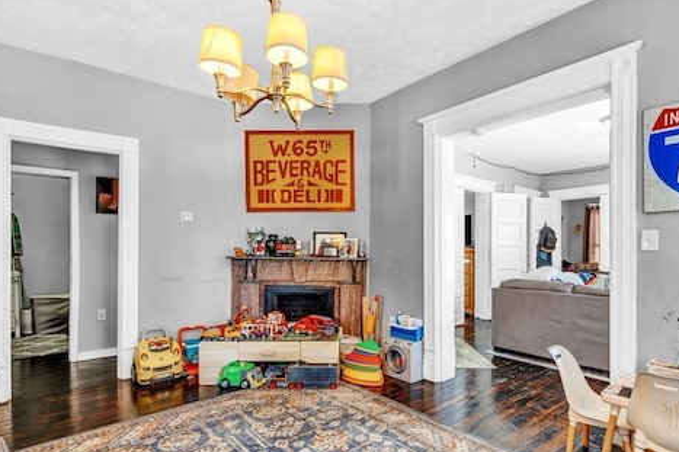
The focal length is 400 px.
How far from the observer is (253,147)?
169 inches

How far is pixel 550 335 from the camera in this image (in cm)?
390

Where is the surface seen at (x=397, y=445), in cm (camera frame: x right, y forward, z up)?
(34, 224, -129)

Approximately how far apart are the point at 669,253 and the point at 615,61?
1.15 meters

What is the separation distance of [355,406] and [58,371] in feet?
9.61

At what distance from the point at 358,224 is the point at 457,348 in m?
1.88

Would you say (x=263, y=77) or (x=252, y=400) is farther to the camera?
(x=263, y=77)

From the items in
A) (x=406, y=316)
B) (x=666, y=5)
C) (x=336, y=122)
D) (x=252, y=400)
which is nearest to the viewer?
(x=666, y=5)

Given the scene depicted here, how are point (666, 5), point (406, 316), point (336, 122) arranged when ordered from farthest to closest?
1. point (336, 122)
2. point (406, 316)
3. point (666, 5)

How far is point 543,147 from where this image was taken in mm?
5509

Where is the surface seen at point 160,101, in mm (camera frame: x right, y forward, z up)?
(-1654, 3965, 1147)

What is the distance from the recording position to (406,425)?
2.52 metres

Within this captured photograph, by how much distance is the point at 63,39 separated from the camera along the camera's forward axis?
319cm

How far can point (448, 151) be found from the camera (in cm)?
360

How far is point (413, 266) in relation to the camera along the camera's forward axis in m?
3.72

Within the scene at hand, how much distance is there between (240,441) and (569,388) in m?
1.91

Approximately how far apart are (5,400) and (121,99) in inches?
102

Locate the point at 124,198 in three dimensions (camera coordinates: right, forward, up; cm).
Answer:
(-191, 374, 23)

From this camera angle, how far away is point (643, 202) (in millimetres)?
2165

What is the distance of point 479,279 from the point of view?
6472 mm

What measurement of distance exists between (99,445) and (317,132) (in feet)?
10.4

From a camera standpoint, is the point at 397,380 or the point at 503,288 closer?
the point at 397,380

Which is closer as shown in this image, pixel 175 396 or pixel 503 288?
pixel 175 396
